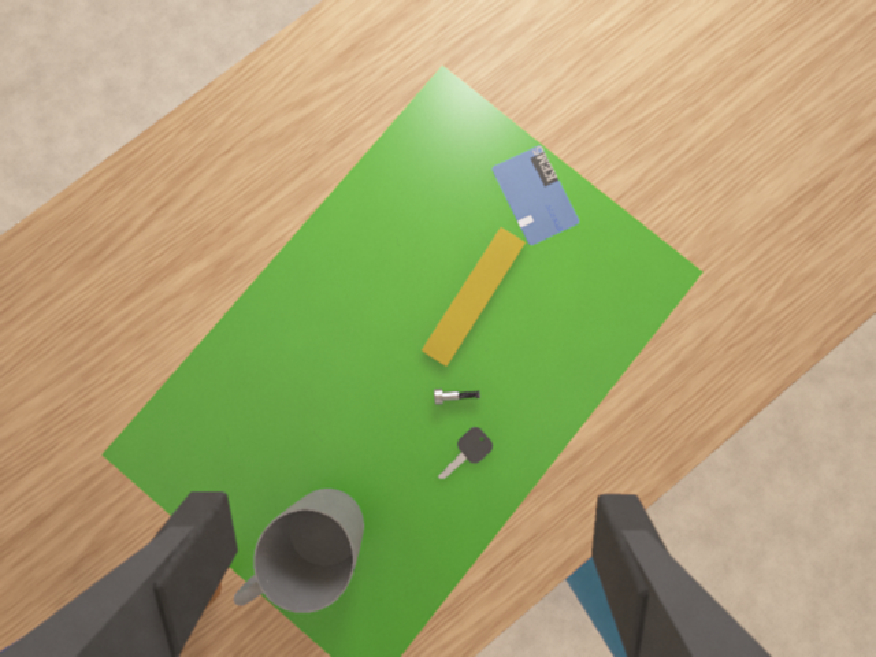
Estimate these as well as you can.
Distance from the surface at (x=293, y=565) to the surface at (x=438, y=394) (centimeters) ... 19.1 cm
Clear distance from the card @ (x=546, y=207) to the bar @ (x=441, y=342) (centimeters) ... 0.5 cm
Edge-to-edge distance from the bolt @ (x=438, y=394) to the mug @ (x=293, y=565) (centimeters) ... 11.3 cm
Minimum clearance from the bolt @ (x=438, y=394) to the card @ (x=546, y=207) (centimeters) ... 14.7 cm
